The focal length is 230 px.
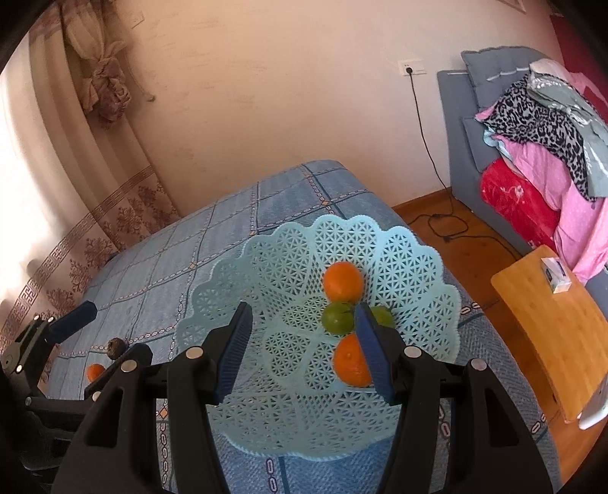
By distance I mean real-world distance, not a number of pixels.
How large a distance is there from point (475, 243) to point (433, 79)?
98.2 centimetres

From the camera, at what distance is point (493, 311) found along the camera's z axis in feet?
2.403

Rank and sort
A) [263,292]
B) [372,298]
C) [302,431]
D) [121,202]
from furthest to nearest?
[121,202]
[263,292]
[372,298]
[302,431]

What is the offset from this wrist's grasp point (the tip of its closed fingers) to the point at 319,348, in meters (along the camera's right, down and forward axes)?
(0.014, 0.046, 0.054)

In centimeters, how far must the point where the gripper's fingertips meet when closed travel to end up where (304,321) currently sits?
8.6

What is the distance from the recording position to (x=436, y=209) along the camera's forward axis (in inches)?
53.01

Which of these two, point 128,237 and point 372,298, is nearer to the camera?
point 372,298

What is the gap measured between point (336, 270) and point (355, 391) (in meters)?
0.104

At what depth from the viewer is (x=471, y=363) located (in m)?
0.061

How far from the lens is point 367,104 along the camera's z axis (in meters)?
1.027

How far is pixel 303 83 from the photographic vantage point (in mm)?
942

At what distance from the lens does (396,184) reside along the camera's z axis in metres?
1.323

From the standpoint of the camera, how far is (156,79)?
0.782 meters

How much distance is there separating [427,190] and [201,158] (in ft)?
4.586

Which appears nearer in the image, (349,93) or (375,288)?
(375,288)

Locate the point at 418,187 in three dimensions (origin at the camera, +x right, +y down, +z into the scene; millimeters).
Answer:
(765, -403, 1347)

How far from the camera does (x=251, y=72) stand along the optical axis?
0.875 meters

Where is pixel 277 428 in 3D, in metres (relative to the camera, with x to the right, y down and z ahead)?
(-0.015, 0.115, 0.118)

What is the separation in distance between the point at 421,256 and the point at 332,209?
7.95 inches

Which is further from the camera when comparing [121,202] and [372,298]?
[121,202]

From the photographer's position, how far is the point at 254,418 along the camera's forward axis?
0.125 metres

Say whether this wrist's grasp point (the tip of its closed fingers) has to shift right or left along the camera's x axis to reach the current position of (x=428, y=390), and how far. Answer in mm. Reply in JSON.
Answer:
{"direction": "right", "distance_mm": 37}

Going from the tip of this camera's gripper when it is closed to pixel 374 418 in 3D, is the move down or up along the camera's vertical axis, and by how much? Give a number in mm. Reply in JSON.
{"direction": "down", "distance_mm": 61}

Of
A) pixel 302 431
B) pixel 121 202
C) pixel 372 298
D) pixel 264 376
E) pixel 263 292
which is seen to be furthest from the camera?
pixel 121 202

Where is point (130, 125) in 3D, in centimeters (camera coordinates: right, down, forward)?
(-93.1, -67.8, 88.5)

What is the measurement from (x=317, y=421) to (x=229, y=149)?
1216 mm

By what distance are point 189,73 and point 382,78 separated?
3.270ft
